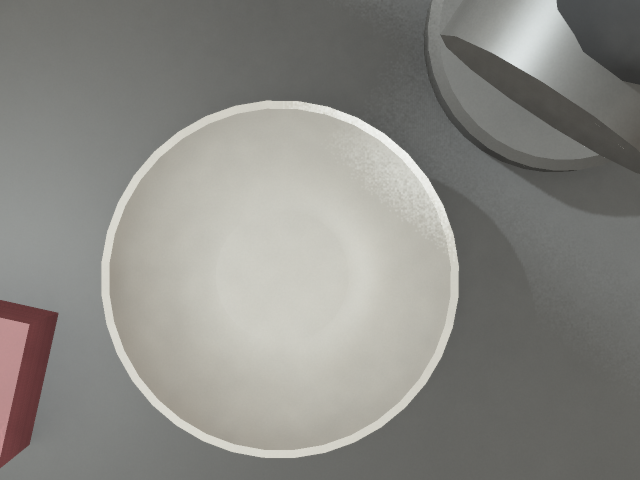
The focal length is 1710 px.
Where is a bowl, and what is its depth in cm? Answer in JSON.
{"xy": [280, 279], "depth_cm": 67.5}
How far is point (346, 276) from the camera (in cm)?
67.5
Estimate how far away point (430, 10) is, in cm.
64.6
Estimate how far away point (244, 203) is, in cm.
67.4
